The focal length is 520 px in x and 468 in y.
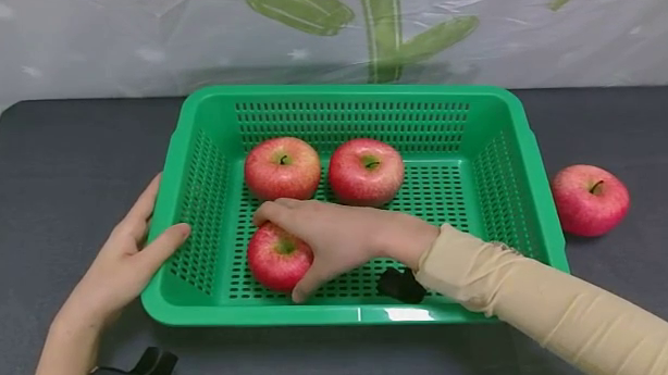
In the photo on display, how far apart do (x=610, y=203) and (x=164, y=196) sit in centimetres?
42.6

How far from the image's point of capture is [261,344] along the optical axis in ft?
1.659

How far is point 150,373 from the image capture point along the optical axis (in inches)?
16.88

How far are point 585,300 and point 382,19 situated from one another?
35.6 centimetres

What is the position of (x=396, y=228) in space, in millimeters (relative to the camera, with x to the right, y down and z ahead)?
(49, 35, 406)

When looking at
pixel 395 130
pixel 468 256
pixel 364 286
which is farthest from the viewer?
pixel 395 130

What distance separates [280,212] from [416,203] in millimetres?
184

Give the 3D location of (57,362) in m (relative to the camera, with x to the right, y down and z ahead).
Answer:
(-0.198, 0.138, 0.396)

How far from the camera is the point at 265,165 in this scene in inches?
20.76

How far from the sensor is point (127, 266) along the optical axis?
1.358 ft

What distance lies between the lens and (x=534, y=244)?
46.3 cm

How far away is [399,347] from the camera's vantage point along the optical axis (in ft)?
1.650

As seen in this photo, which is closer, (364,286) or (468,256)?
(468,256)

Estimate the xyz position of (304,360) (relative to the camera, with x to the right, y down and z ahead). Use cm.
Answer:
(-2.6, 17.7, 50.4)

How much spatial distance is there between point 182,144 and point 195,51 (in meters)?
0.135

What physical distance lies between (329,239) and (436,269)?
0.093m

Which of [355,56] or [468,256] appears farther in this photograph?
[355,56]

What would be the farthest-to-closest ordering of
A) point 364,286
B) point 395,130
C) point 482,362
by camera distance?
point 395,130, point 482,362, point 364,286

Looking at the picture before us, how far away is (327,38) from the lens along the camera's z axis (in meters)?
0.555

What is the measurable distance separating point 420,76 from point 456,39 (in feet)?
0.269

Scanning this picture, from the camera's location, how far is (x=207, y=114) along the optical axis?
1.753 feet

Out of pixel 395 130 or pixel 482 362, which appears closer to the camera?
pixel 482 362

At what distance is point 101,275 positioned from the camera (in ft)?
1.340
